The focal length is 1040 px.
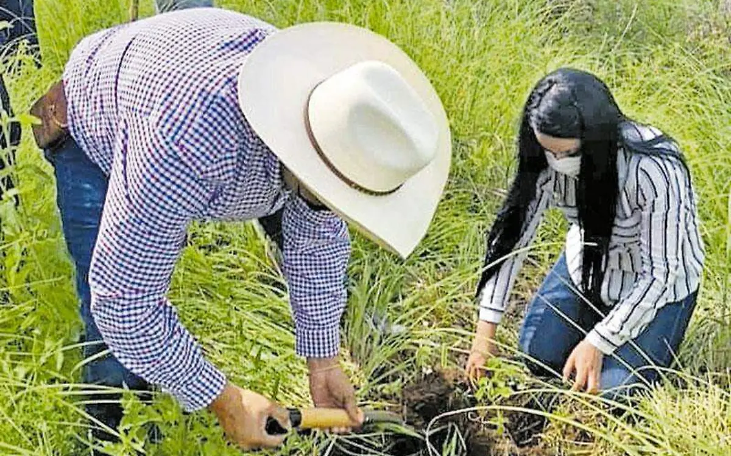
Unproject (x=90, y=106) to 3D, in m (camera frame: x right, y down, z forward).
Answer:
(-0.46, -0.20, 1.73)

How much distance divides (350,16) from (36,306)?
161cm

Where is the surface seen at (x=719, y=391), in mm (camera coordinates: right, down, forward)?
(712, 328, 2086)

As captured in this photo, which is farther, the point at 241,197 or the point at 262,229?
the point at 262,229

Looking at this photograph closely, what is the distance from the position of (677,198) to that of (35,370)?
51.9 inches

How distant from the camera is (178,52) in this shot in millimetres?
1558

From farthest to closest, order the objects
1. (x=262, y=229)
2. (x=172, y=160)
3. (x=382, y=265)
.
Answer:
(x=382, y=265) → (x=262, y=229) → (x=172, y=160)

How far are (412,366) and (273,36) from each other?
110 cm

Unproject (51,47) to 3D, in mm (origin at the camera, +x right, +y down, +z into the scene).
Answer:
(-1029, -592, 3396)

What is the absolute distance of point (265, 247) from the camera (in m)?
2.55

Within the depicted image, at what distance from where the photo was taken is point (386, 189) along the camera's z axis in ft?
5.22

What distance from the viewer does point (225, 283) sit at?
2.27 m

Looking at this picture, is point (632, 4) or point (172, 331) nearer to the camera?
point (172, 331)

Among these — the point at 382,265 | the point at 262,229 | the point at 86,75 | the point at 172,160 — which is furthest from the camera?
the point at 382,265

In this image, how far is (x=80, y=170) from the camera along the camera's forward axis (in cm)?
186

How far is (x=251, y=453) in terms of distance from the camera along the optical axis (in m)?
2.06

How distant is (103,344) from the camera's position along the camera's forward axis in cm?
196

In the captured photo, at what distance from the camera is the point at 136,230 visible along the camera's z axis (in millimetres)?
1493

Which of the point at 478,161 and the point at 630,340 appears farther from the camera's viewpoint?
the point at 478,161

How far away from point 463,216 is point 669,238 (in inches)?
32.2

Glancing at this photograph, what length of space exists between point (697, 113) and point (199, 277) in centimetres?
170

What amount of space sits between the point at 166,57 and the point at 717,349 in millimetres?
1484

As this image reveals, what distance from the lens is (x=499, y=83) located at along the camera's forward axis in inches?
126
